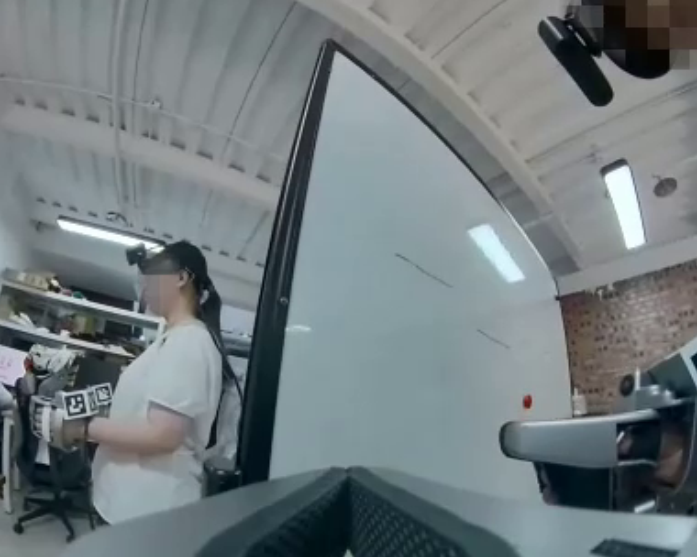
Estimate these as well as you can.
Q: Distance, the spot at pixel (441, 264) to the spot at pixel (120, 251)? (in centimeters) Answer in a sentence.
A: That's roughly 471.0 centimeters.
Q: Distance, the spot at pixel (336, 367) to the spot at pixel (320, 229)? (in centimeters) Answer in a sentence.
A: That's roughly 13.8 centimeters.
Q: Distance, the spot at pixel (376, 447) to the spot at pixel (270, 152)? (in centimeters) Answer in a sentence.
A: That's roughly 260.9 centimeters.
